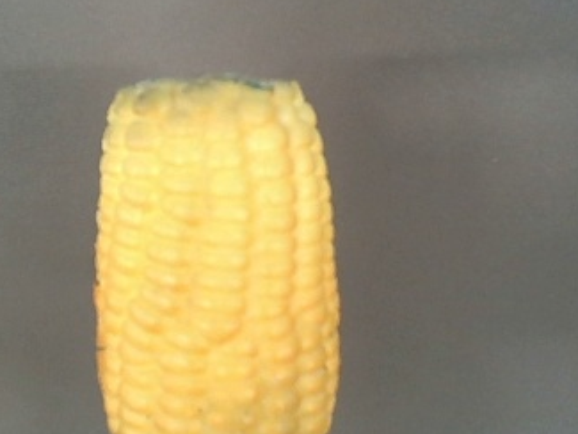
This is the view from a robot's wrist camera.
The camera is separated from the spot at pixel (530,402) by 0.255 m.
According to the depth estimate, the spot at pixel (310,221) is 0.117 m from the camera.
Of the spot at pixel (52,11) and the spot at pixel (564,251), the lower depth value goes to the spot at pixel (52,11).
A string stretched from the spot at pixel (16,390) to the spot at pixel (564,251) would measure 0.194 m.
